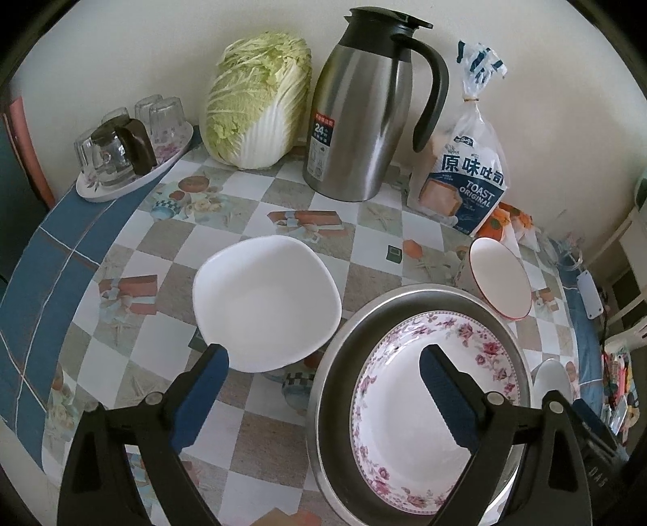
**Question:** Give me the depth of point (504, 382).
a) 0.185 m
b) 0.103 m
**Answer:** a)

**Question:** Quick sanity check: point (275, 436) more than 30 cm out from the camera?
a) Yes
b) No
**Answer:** b)

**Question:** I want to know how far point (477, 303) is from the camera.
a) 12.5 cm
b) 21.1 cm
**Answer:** b)

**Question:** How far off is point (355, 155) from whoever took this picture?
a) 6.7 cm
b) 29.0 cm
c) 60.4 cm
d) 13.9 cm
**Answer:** b)

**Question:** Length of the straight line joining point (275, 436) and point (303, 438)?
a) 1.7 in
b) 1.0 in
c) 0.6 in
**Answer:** b)

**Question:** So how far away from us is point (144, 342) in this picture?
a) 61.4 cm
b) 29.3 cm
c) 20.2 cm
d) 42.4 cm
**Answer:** c)

